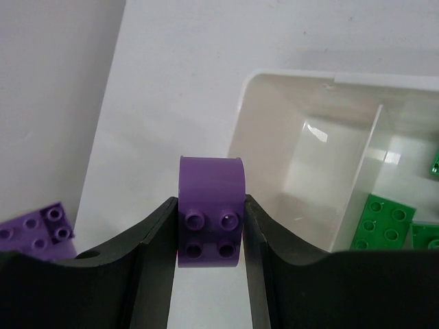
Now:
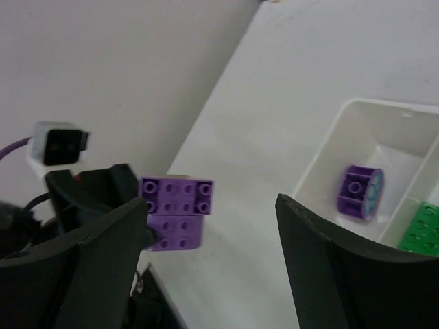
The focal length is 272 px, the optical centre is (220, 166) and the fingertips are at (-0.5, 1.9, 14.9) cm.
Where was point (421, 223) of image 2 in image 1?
[370, 224]
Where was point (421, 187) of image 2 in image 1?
[365, 176]
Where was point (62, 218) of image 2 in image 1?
out of view
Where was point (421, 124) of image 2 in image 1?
[352, 96]
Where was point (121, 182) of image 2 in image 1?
out of view
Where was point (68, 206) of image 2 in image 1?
out of view
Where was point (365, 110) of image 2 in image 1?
[276, 82]
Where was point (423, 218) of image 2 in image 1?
[372, 217]
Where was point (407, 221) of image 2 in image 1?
[355, 222]
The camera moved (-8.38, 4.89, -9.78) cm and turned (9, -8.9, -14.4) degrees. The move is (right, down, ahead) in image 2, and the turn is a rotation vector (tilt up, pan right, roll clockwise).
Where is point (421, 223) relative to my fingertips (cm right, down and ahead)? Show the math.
In image 1: (370, 224)
Lens distortion: small
Without the rotation = (370, 224) rotated by (-9, 8.9, 14.4) degrees = (413, 328)
Shift in y = 328 - 223 = 105 px
Pixels from centre = 328 - 166 = 162 px
Depth = (focal length * move down - pixels from centre * move ahead) / shift = (272 * 4.89 - 162 * (-9.78)) / 105 = (1330.08 - (-1584.36)) / 105 = 2914.44 / 105 = 27.8 cm
Right of the camera ≈ 20.8 cm
Down from the camera ≈ 5.9 cm
From the fingertips = (right, down, depth) - fingertips = (20.8, 5.9, 27.8) - (-0.5, 1.9, 14.9) = (21.3, 4.0, 12.9) cm
Is that point where the fingertips would close? no
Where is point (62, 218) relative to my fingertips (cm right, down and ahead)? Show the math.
In image 1: out of view, so can't triangulate
Depth by eye ≈ 24.3 cm
Right of the camera ≈ -14.4 cm
Down from the camera ≈ 4.7 cm
From the fingertips = (right, down, depth) - fingertips = (-14.4, 4.7, 24.3) - (-0.5, 1.9, 14.9) = (-13.9, 2.8, 9.4) cm
Is that point where the fingertips would close? no
